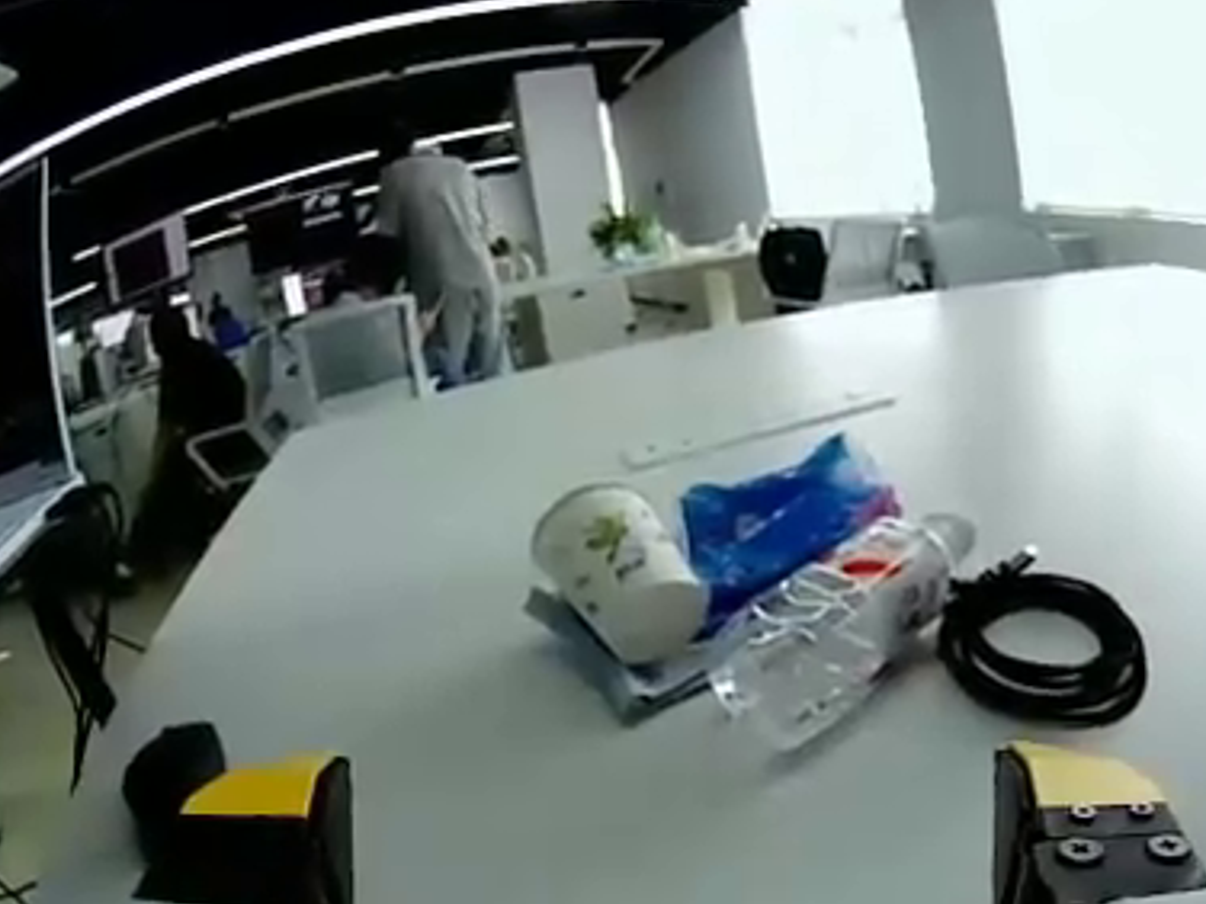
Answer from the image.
Question: Please work out how wide the paper cup is. Give it in inches.
Answer: ~2.3 inches

Question: Depth of the paper cup from the viewer? Give it in inches.
Answer: ~13.1 inches

Question: How long is the paper cup in actual size? Give it in inches.
Answer: ~3.9 inches

